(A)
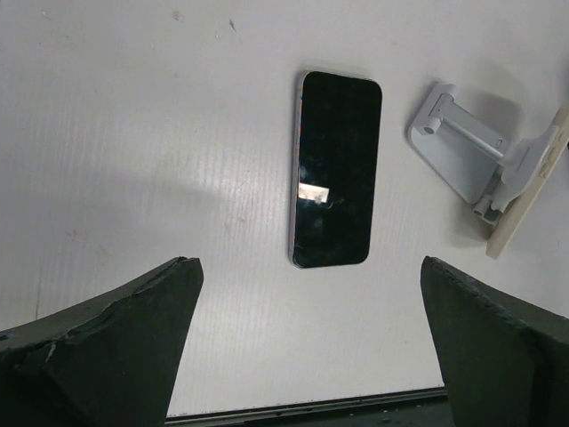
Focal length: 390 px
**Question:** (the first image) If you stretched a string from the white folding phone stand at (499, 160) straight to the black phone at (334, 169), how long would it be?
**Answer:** Around 16 cm.

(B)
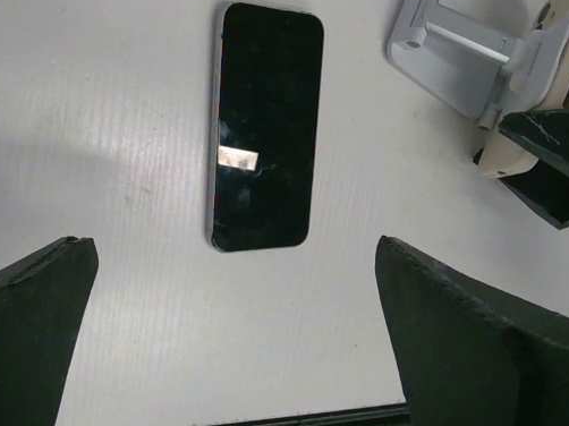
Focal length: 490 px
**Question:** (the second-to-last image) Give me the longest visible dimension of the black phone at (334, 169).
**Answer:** around 14 cm

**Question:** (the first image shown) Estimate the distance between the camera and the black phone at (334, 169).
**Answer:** It's roughly 29 cm from the lens.

